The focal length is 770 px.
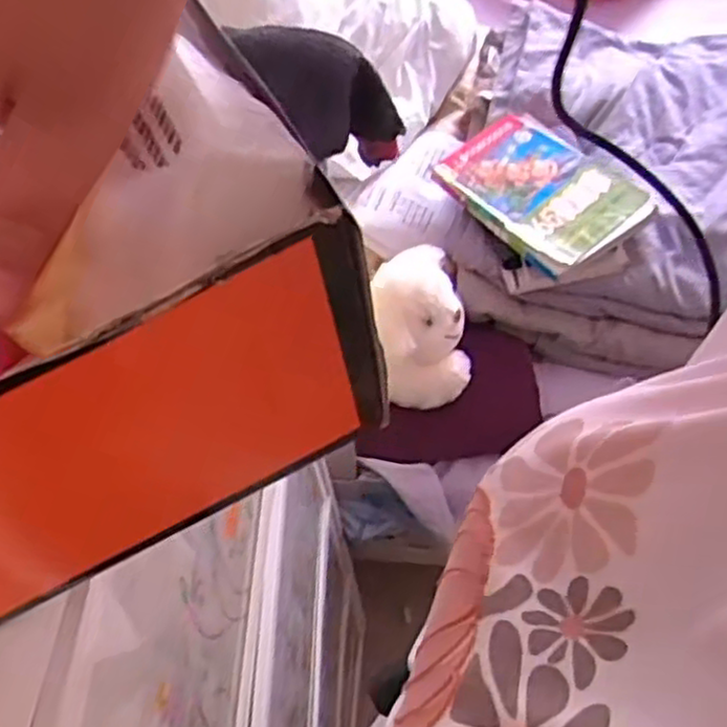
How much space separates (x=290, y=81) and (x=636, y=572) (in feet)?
1.130

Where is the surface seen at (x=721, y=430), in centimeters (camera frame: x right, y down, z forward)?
(11.5, 2.1, 24.9)

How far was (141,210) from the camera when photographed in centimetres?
17.7

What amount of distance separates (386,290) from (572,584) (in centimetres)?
60.1

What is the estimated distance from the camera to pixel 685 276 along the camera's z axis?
90.0 centimetres

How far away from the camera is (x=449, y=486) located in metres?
0.930

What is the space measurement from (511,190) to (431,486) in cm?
37.2

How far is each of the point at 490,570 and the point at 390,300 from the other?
1.898 ft

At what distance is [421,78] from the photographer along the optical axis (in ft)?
3.635

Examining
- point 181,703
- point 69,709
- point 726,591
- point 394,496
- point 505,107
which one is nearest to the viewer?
point 726,591

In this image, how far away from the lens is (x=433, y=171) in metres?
0.983

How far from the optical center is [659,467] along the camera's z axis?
0.261 meters

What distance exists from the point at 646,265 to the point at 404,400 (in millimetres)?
325

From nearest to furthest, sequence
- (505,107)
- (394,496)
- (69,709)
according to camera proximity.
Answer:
(69,709), (394,496), (505,107)

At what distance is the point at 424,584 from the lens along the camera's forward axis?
135.6cm

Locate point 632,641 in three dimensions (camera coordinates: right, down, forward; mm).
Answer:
(87, 90, 250)

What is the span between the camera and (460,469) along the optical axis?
36.41 inches

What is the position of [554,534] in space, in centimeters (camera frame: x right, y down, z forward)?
(6.9, 6.2, 27.8)

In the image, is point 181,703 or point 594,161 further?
point 594,161

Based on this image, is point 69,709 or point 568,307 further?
point 568,307

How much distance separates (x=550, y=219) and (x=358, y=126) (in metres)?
0.461

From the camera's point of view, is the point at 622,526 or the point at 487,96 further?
the point at 487,96

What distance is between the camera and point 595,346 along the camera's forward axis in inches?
37.55
